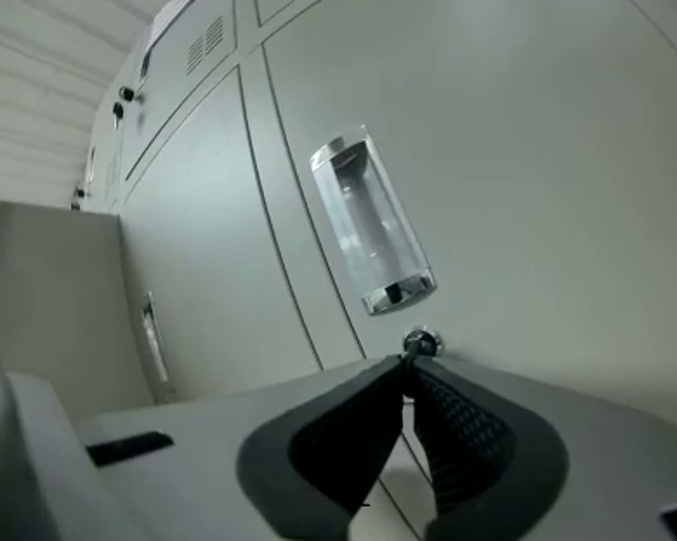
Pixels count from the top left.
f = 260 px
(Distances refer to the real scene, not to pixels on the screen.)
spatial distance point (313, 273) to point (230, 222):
4 in.
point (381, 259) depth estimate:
6 in.
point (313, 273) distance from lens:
7 in.
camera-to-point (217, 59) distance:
9 in.
